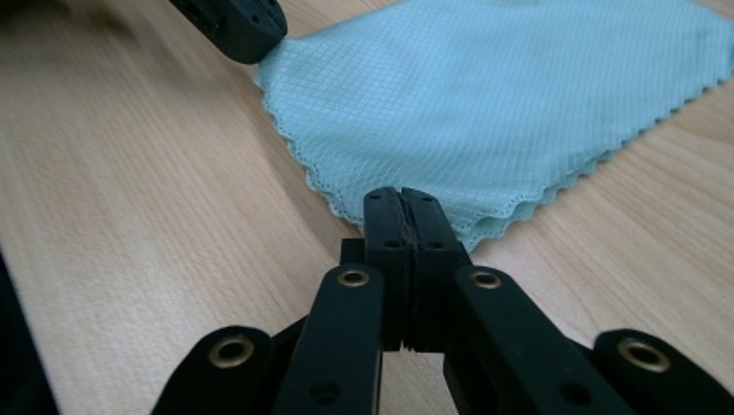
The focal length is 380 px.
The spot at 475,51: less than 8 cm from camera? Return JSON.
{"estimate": false}

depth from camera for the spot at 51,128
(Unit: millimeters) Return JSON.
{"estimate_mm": 148}

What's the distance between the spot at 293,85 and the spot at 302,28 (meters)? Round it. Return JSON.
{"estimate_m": 0.06}

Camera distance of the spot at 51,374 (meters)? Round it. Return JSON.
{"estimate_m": 0.11}

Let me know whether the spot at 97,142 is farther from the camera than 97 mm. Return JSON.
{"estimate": true}

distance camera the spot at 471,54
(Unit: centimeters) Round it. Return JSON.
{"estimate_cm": 18}

